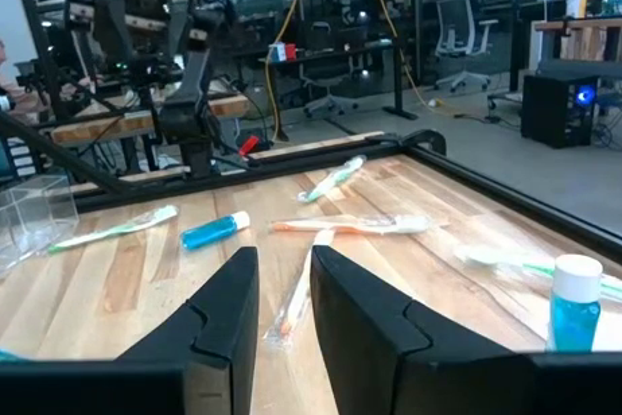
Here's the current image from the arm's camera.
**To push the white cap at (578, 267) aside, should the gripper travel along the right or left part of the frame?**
right

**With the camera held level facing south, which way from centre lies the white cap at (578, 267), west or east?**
west

